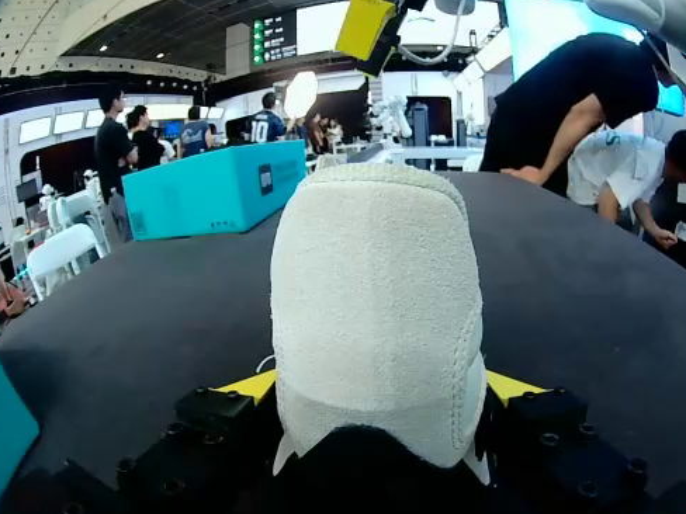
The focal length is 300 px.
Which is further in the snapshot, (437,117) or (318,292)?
(437,117)

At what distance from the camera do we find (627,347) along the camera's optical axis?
13.0 centimetres

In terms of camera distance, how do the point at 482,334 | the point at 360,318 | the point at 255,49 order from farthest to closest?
the point at 255,49 > the point at 482,334 > the point at 360,318

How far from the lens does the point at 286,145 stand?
0.624 metres

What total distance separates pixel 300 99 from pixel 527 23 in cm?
387.0

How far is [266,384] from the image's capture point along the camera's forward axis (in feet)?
0.300

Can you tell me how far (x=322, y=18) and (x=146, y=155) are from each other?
5.319 metres

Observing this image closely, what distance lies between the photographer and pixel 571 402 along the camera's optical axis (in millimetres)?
57

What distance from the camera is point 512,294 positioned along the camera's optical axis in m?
0.223

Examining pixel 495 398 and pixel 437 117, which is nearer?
pixel 495 398

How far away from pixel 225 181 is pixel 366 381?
0.445m

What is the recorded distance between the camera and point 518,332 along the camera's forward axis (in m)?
0.177

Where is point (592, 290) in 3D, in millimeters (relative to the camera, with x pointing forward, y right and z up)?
(204, 230, -31)

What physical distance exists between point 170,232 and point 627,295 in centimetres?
67.5

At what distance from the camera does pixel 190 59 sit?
5527 mm

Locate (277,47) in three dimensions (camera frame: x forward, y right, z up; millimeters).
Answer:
(5434, -1658, 4736)

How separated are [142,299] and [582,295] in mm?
447

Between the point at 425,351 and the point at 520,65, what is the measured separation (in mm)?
1767

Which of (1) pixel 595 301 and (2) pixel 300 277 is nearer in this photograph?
(2) pixel 300 277

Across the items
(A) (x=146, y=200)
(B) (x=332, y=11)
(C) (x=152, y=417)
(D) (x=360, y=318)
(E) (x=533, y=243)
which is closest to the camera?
(D) (x=360, y=318)

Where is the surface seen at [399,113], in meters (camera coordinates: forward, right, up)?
(2.943, 0.583, 1.581)

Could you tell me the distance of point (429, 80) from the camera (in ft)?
18.968

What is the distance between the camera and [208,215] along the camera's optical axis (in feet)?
1.526
